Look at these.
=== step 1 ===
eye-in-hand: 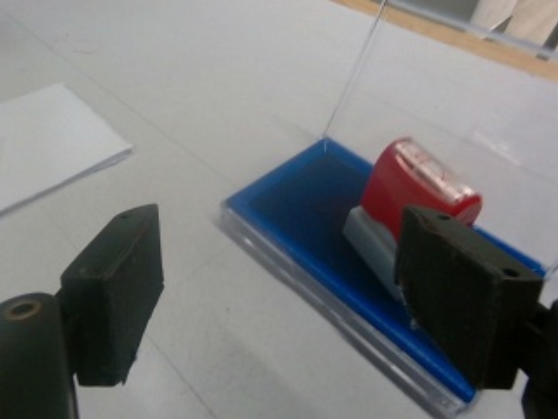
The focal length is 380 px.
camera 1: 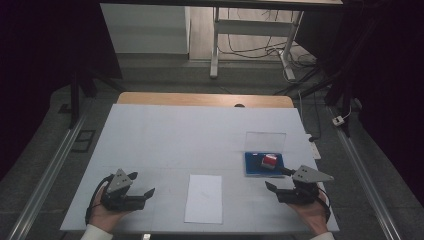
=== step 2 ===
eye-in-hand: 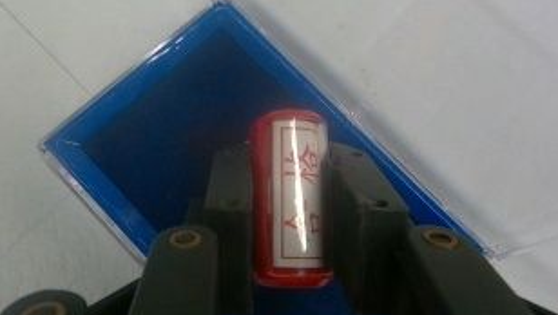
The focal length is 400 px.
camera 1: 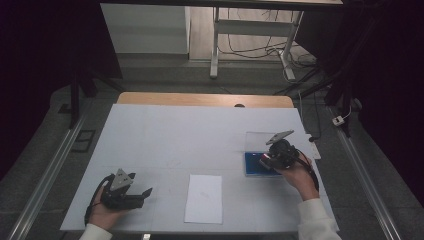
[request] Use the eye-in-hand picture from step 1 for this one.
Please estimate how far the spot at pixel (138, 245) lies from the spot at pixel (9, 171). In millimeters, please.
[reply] 186
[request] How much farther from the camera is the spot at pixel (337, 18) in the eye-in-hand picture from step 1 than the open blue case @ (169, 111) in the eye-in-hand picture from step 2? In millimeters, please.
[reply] 286
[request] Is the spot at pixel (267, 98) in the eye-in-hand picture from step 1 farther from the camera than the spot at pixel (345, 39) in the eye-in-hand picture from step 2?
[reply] yep
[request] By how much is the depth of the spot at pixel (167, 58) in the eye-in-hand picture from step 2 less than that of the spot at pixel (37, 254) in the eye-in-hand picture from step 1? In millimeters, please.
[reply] 41
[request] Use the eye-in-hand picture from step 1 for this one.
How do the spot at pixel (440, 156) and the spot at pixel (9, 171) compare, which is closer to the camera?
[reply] spot at pixel (9, 171)
